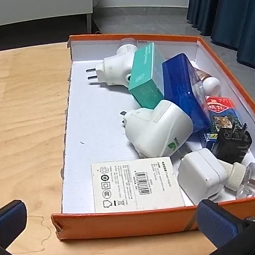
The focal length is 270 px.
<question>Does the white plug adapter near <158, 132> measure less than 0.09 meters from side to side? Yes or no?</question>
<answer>Yes.</answer>
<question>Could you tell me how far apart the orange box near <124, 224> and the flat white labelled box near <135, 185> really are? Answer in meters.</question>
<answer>It comes to 0.039 meters.</answer>
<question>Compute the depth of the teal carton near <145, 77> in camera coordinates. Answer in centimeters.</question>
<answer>Somewhere near 27.9 centimeters.</answer>
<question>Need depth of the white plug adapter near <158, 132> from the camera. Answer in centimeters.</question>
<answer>That's 25.0 centimeters.</answer>
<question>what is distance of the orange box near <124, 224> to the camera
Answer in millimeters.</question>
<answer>Looks like 203 millimeters.</answer>
